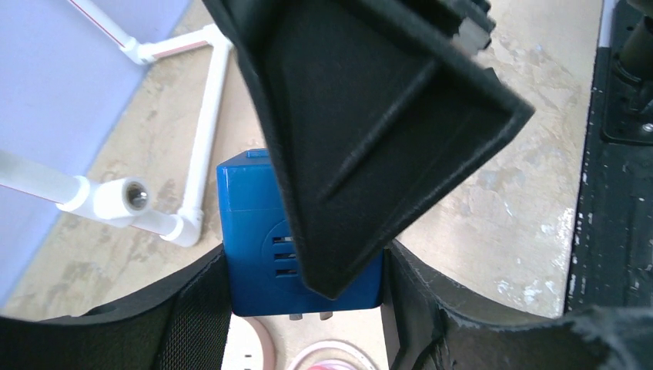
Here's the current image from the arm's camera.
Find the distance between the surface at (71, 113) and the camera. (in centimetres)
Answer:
55.8
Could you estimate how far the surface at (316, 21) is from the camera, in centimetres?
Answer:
7.3
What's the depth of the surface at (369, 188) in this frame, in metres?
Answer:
0.088
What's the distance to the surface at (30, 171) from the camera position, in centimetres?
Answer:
25.3
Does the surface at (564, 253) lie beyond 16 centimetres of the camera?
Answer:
Yep
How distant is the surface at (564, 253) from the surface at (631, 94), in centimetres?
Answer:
19.7
